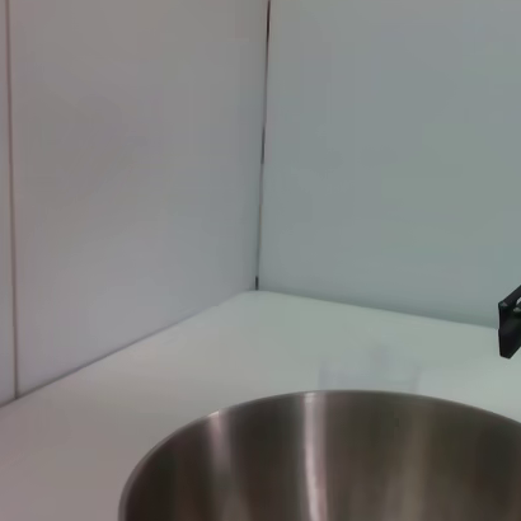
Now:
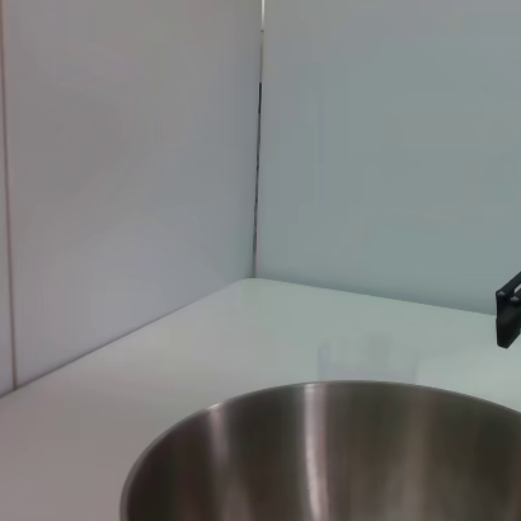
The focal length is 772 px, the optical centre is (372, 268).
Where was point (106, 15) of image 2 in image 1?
[112, 28]
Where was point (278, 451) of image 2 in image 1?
[278, 460]
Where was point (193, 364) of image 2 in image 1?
[195, 374]
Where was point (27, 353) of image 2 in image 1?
[29, 362]
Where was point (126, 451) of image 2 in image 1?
[126, 460]
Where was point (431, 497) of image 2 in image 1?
[431, 507]
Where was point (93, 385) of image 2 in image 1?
[95, 395]
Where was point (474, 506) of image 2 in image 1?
[474, 516]
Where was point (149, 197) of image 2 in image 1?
[153, 208]
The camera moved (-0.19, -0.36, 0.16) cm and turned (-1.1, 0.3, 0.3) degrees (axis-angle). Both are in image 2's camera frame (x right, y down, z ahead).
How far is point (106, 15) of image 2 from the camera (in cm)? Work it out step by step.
In image 1: (112, 28)
Lens distortion: small
With the camera's turn undone = (112, 28) rotated by (1.1, -0.3, -0.3) degrees = (105, 13)
Shift in y = 13 - 15 = -2 px, too small to triangulate
Depth ≈ 65.6 cm
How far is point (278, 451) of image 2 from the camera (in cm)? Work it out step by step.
In image 1: (278, 460)
Lens distortion: small
With the camera's turn undone = (278, 460) rotated by (1.1, -0.3, -0.3) degrees = (275, 445)
Shift in y = 445 - 451 = -6 px, too small to triangulate
Depth ≈ 41.6 cm
